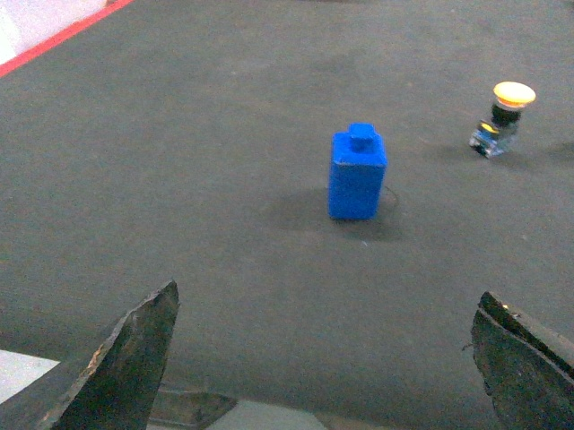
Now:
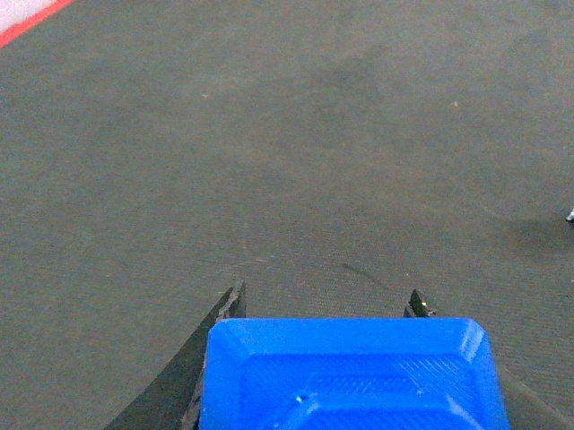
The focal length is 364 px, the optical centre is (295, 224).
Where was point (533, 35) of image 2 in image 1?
[471, 47]
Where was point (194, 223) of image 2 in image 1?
[232, 141]
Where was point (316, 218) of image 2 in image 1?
[312, 140]
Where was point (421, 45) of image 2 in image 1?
[390, 49]
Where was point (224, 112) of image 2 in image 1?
[248, 83]
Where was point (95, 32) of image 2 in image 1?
[144, 30]
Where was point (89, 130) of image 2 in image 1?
[151, 90]
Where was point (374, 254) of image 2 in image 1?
hidden
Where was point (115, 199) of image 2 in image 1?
[177, 128]
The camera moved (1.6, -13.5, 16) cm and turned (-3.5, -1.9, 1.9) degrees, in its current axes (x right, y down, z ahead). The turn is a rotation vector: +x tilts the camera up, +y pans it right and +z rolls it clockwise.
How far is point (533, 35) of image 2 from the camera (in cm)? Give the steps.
Match in image 1: (471, 47)
Lens distortion: small
With the camera's turn undone = (471, 47) rotated by (3.5, 1.9, -1.9) degrees = (486, 9)
Disparity in x = 486 - 533 = -47 px
Pixels from centre = 486 - 295 = 191 px
Depth = (focal length * move right - pixels from centre * move ahead) / disparity = (364 * 1.6 - 191 * 16) / (-47) = (582.4 - 3056) / (-47) = -2473.6 / (-47) = 52.6 cm
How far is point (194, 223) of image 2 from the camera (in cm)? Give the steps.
Match in image 1: (232, 141)
Lens distortion: small
With the camera's turn undone = (232, 141) rotated by (3.5, 1.9, -1.9) degrees = (240, 120)
Disparity in y = 120 - 223 = -103 px
Pixels from centre = 120 - 224 = -104 px
Depth = (focal length * move down - pixels from centre * move ahead) / disparity = (364 * (-13.5) - (-104) * 16) / (-103) = (-4914 - (-1664)) / (-103) = -3250 / (-103) = 31.6 cm
